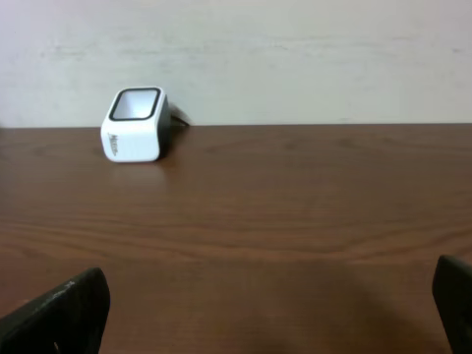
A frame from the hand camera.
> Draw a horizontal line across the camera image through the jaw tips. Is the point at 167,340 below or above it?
below
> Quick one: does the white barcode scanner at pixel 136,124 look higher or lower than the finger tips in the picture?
higher
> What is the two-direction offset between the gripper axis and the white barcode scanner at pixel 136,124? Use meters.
left by 0.194, down by 0.057
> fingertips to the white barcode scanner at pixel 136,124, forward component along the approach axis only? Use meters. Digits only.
0.392
